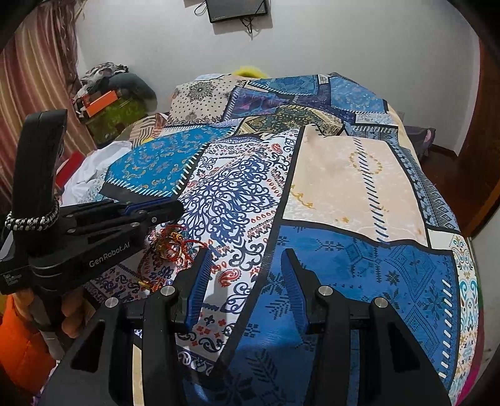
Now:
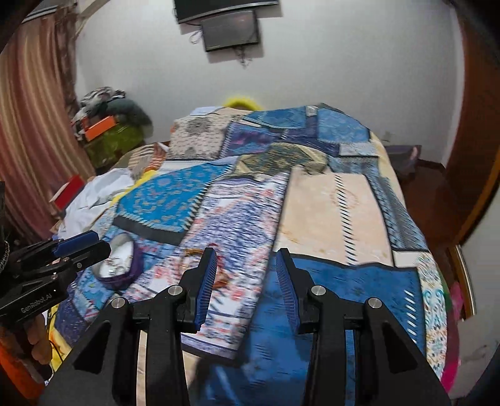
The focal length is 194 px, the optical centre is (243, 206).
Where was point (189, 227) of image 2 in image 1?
[179, 191]
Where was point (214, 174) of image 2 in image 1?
[215, 135]
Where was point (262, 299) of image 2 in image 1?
[262, 286]
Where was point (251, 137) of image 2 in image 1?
[257, 102]
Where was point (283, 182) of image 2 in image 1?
[293, 137]
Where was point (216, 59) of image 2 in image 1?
[222, 30]
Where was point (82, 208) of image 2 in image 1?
[79, 183]
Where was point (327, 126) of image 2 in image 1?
[341, 93]
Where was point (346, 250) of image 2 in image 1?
[374, 222]
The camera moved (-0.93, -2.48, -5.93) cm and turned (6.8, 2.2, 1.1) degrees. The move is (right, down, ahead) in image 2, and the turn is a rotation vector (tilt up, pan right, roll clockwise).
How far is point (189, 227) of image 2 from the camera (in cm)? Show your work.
Same point in image 1: (179, 191)
Lens distortion: small
Corrected for the turn = (179, 191) rotated by (-6.8, -2.2, -1.1) degrees = (171, 215)
Parallax in x = 171 - 189 = -18 px
Pixels from centre = 171 - 243 = -72 px
Depth = (focal length × move right - pixels from centre × move ahead) / parallax = (194 × (-0.93) - (-72) × (-5.93)) / (-18) = (-180.42 - 426.96) / (-18) = -607.38 / (-18) = 33.7 cm
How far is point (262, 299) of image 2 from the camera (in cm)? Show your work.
Same point in image 1: (262, 286)
Lens distortion: too large to triangulate
Depth ≈ 17.7 cm
